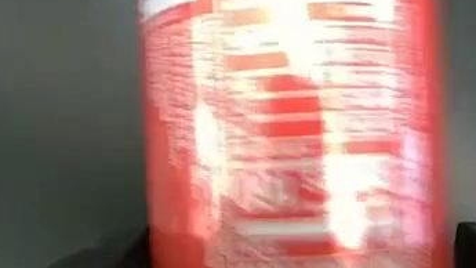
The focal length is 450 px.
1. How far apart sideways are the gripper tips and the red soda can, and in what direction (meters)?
Left by 0.006 metres.
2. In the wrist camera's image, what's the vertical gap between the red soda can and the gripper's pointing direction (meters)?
Up by 0.041 metres.
